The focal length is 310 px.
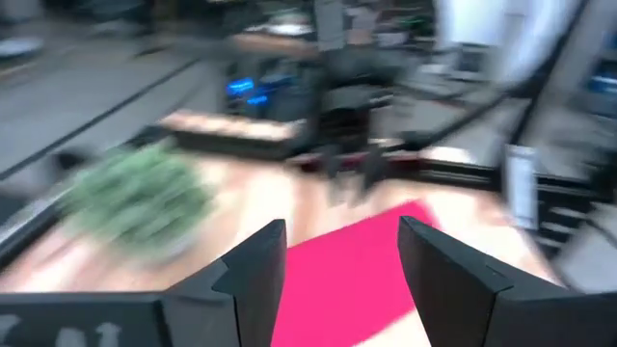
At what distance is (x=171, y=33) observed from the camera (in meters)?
3.882

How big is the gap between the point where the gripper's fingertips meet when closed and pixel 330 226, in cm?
39.3

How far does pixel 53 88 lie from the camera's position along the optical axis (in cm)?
276.3

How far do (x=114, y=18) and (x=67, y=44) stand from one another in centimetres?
62.7

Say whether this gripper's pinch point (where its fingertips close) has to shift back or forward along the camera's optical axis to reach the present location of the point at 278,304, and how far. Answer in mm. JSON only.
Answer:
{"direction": "back", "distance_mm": 18}

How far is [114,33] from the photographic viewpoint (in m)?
4.010

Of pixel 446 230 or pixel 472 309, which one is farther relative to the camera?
pixel 446 230

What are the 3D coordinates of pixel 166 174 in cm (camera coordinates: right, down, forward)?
(-16.4, -0.2, 35.0)

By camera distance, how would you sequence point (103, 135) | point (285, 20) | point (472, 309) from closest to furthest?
1. point (472, 309)
2. point (285, 20)
3. point (103, 135)

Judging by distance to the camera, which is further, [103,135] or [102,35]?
[102,35]

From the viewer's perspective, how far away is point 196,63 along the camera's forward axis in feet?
12.316

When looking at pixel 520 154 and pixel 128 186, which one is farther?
pixel 520 154

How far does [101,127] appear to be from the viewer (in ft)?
7.419

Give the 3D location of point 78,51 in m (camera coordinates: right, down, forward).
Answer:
(-2.759, -1.478, 3.653)

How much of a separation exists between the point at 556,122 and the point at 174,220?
4.068 meters

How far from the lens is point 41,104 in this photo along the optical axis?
8.140 feet

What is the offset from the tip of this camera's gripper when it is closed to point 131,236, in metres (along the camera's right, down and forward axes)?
(-0.203, 0.046, 0.223)

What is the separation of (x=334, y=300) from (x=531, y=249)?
13.94 inches

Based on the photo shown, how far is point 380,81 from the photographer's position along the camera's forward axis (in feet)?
1.352

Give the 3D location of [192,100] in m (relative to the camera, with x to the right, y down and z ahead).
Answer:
(-1.085, -0.688, 2.828)

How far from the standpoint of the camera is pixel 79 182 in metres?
0.331

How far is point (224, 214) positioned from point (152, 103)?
2636 millimetres

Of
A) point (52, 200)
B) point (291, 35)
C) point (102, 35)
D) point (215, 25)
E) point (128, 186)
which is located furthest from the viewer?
point (102, 35)

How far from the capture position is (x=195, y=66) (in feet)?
12.042

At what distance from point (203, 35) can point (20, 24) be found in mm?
2031

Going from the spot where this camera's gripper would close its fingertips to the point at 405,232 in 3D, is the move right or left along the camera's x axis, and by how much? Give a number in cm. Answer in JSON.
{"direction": "right", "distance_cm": 1.9}

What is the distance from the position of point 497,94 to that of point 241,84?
1.942 metres
